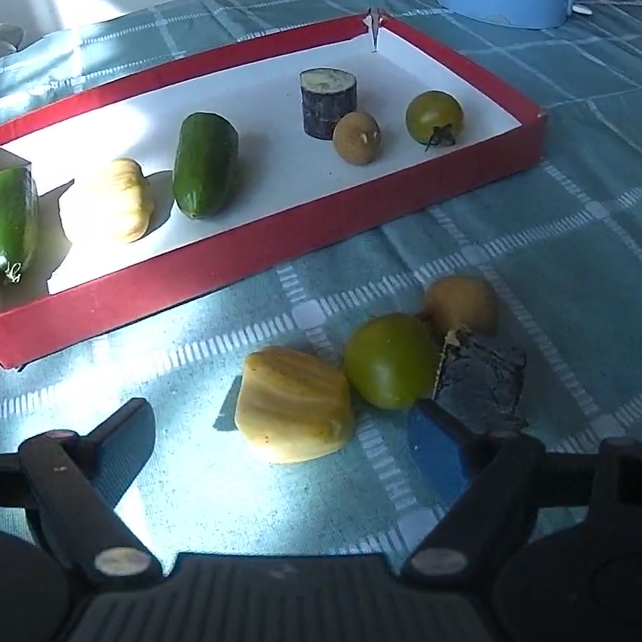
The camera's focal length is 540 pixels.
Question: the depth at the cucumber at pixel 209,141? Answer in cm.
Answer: Looks like 27.3 cm.

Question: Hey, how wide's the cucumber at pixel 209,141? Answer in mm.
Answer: I'd put it at 32 mm.

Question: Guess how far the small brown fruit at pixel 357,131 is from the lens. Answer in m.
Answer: Close to 0.287 m.

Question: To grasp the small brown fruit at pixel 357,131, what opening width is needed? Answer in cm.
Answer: Around 2.7 cm across.

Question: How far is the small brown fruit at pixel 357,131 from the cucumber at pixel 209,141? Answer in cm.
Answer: ~8.1 cm

